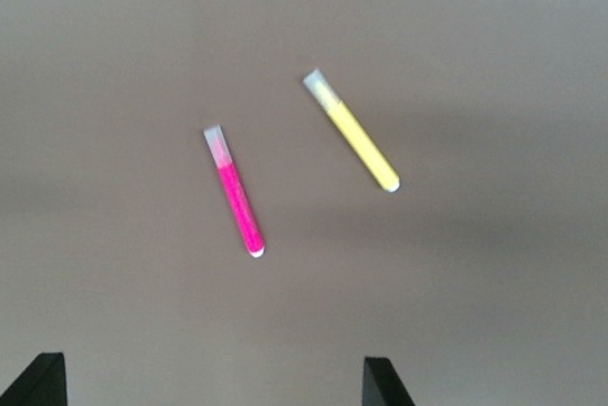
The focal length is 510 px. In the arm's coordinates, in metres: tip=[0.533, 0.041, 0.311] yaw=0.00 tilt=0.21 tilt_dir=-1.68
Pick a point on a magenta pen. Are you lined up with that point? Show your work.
Magenta pen: pixel (236, 191)
Going straight down, the gripper lands at: (244, 142)
Offset right in the picture ≈ -0.008 m
Offset up in the picture ≈ -0.046 m
Picture right, in the arm's axes = (cos(yaw), sin(yaw)) = (cos(0.00), sin(0.00)) = (1.000, 0.000)
Picture up, in the arm's axes = (-sin(yaw), cos(yaw)) = (0.000, 1.000)
Move = offset right · picture right + offset up · picture up = -0.008 · (1.000, 0.000) + (-0.046) · (0.000, 1.000) = (-0.008, -0.046) m
Goal = tip + move = (0.533, 0.041) + (-0.008, -0.046) = (0.525, -0.005) m
Distance to move = √((-0.008)² + (-0.046)²) = 0.047 m
Lined up (within 0.02 m)? 0.047 ≥ 0.02, so no
